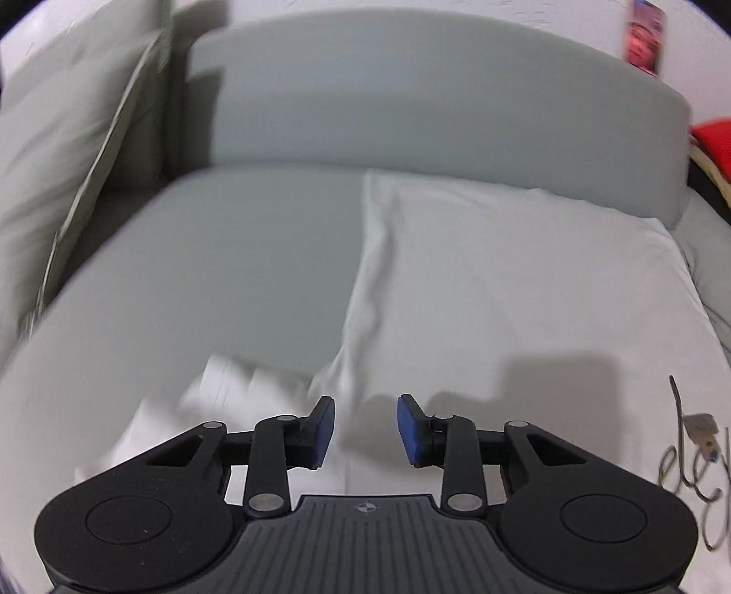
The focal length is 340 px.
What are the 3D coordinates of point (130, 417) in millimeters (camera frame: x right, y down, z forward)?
(-176, 69, 199)

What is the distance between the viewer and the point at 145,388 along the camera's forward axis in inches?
8.52

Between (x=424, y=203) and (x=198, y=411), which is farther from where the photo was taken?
(x=424, y=203)

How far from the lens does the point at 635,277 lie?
304 mm

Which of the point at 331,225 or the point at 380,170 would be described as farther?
the point at 380,170

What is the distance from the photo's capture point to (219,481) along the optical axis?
7.4 cm

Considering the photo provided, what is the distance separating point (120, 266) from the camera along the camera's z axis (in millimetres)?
317

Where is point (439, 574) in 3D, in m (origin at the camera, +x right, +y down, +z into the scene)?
(0.011, 0.040, 0.043)

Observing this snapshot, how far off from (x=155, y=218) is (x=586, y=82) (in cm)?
62.9

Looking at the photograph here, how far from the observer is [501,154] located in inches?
15.53

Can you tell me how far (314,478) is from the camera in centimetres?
17.1

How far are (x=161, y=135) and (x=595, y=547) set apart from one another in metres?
0.705

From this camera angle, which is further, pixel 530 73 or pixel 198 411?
pixel 530 73

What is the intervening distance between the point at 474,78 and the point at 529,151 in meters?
0.125

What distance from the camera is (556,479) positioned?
6.3 centimetres

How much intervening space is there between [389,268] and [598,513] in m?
0.267

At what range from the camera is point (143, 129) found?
411 millimetres

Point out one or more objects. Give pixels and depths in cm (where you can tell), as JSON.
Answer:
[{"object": "pillow", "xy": [60, 151]}, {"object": "loose cable", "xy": [681, 452]}, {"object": "white garment", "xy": [516, 293], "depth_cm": 28.4}, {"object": "grey sofa seat", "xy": [229, 270], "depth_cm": 30.3}]
